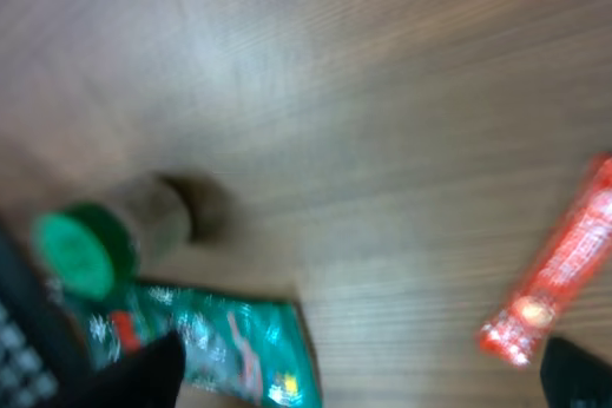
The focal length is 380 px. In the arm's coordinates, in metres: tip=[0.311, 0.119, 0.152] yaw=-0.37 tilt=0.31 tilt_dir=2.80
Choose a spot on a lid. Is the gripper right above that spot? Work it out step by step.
Lid: at (81, 241)
Where the gripper would land: (447, 158)
Gap right in the picture ≈ -0.233 m
Gap up in the picture ≈ -0.059 m
Picture right, in the arm's axes = (cos(yaw), sin(yaw)) = (cos(-0.37), sin(-0.37)) = (0.932, -0.362)
Picture up, in the arm's axes = (-sin(yaw), cos(yaw)) = (0.362, 0.932)
Move = gap right × picture right + gap up × picture up = -0.233 × (0.932, -0.362) + (-0.059) × (0.362, 0.932) = (-0.239, 0.029) m
New position = tip + move = (0.311, 0.119) + (-0.239, 0.029) = (0.072, 0.148) m
Length of the move = √((-0.239)² + 0.029²) = 0.241 m
Lined up (within 0.02 m)? 0.241 ≥ 0.02, so no
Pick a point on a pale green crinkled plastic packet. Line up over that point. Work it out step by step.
Pale green crinkled plastic packet: at (247, 353)
Where the gripper would land: (447, 158)
Gap right in the picture ≈ -0.167 m
Gap up in the picture ≈ -0.206 m
Picture right, in the arm's axes = (cos(yaw), sin(yaw)) = (cos(-0.37), sin(-0.37)) = (0.932, -0.362)
Picture up, in the arm's axes = (-sin(yaw), cos(yaw)) = (0.362, 0.932)
Move = gap right × picture right + gap up × picture up = -0.167 × (0.932, -0.362) + (-0.206) × (0.362, 0.932) = (-0.230, -0.132) m
New position = tip + move = (0.311, 0.119) + (-0.230, -0.132) = (0.081, -0.013) m
Length of the move = √((-0.230)² + (-0.132)²) = 0.265 m
Lined up before moving (within 0.02 m)? 0.265 ≥ 0.02, so no
